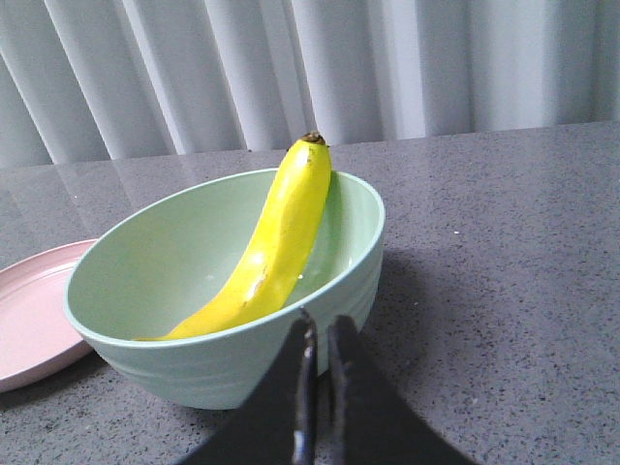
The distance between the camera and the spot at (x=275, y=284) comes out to thirty-two centimetres.
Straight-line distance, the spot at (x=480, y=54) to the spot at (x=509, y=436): forty-nine centimetres.
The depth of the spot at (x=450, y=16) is fifty-eight centimetres.
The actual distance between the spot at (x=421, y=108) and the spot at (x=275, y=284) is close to forty centimetres.
